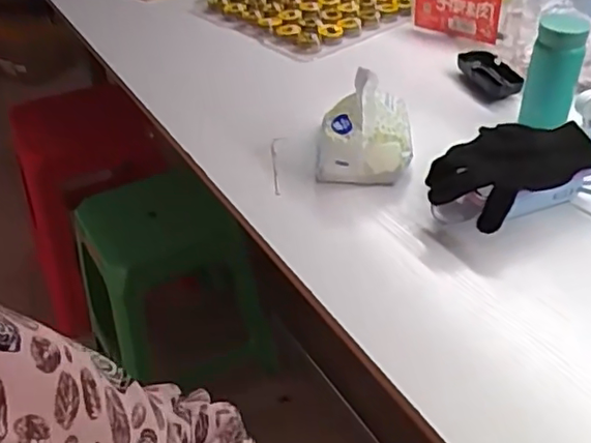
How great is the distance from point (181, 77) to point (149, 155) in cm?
29.2

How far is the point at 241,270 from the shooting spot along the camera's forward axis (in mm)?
1147

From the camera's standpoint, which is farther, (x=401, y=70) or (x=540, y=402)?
(x=401, y=70)

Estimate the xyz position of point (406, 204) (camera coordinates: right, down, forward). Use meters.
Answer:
(0.118, -0.018, 0.658)

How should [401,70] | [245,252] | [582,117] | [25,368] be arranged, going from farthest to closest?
[245,252] > [401,70] > [582,117] > [25,368]

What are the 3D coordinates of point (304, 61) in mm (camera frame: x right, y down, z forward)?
(14, -242, 941)

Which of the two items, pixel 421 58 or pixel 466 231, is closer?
pixel 466 231

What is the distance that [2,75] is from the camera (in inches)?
101.67

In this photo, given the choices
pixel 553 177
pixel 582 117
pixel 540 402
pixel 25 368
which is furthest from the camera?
pixel 582 117

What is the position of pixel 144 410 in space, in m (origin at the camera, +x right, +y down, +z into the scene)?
(-0.075, 0.094, 0.312)

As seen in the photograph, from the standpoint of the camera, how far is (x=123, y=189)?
4.044ft

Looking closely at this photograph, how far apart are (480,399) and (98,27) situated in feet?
3.48

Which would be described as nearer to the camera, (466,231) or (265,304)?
(466,231)

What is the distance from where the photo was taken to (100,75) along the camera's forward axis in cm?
231.5

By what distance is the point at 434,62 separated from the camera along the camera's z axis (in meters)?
0.93

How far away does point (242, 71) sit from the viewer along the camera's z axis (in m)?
1.06

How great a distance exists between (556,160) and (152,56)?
2.772 feet

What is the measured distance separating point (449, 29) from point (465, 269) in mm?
563

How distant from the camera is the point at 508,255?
608 millimetres

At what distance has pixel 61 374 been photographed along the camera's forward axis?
244mm

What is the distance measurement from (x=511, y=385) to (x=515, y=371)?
0.044ft

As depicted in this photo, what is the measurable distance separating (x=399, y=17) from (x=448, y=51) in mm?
187

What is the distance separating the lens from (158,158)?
4.687 ft
